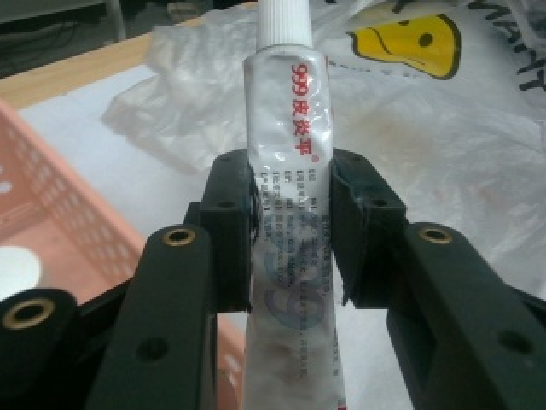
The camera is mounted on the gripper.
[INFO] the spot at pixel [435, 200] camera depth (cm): 32.2
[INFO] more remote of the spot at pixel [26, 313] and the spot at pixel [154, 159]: spot at pixel [154, 159]
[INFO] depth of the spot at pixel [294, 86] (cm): 8.4
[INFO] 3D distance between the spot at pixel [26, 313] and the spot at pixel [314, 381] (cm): 6.8
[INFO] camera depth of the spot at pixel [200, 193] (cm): 29.6
